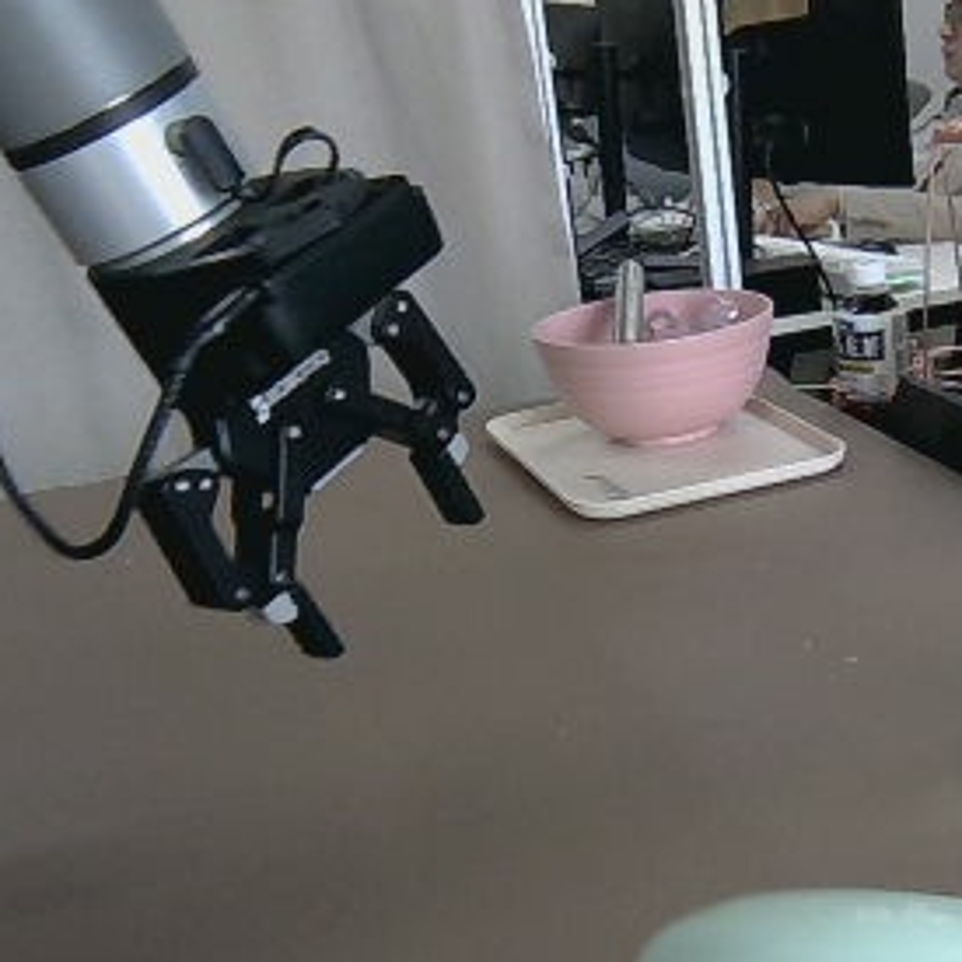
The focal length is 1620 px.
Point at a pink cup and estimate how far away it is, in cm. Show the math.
Location: (659, 393)
Opposite edges: (547, 369), (764, 369)
Size in the image = 764 - 547 = 217 px
Physical size ≈ 17.3 cm
Distance from the camera = focal length · physical size / size in the image = 1620 · 17.3 / 217 = 129.2 cm
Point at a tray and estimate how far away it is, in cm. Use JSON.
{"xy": [603, 481], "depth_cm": 122.7}
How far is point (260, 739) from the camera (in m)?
0.88
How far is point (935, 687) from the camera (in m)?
0.85
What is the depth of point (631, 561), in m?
1.07
